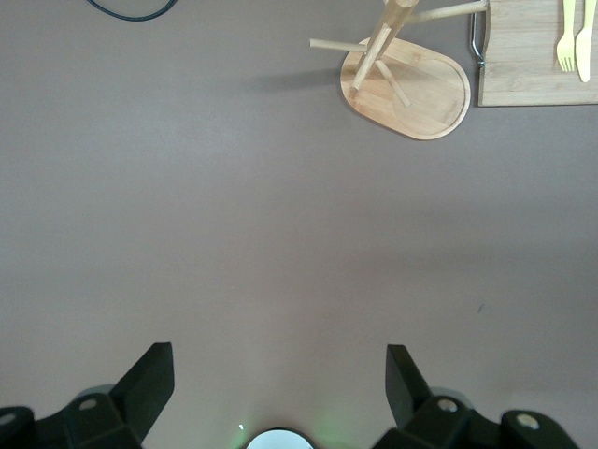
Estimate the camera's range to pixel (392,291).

The scene depth at pixel (392,291) is 66.4 cm.

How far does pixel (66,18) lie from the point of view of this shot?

Pixel (66,18) is at a depth of 59.4 cm.

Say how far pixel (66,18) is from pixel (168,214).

A string stretched from pixel (66,18) to pixel (168,214) would measure 35.9 cm.

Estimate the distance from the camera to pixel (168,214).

Measured from the camera, pixel (168,214) is 64.9 cm away.

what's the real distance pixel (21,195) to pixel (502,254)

The 3D distance between pixel (21,195) and pixel (502,254) comes to 87.2 cm.

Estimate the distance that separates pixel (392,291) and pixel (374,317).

In the real scene, pixel (392,291) and pixel (374,317) are separated by 6.1 cm, point to point.

